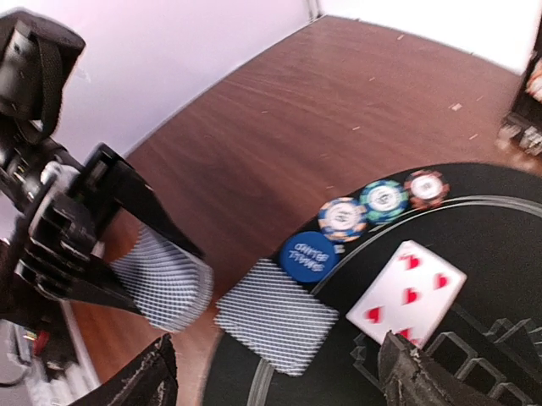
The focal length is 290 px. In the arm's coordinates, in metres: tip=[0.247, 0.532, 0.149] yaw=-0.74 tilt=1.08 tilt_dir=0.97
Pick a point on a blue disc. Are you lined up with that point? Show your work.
Blue disc: at (309, 258)
Going straight down, the gripper lands at: (326, 370)
Offset right in the picture ≈ -0.006 m
Offset up in the picture ≈ 0.094 m
Picture right, in the arm's axes = (cos(yaw), sin(yaw)) = (cos(-0.74), sin(-0.74)) = (0.738, -0.674)
Picture up, in the arm's axes = (-sin(yaw), cos(yaw)) = (0.674, 0.738)
Move = offset right × picture right + offset up × picture up = -0.006 × (0.738, -0.674) + 0.094 × (0.674, 0.738) = (0.059, 0.073) m
Target = tip + move = (0.247, 0.532) + (0.059, 0.073) = (0.306, 0.605) m
Length of the move = √(0.059² + 0.073²) = 0.094 m
Lined up (within 0.02 m)? 0.094 ≥ 0.02, so no
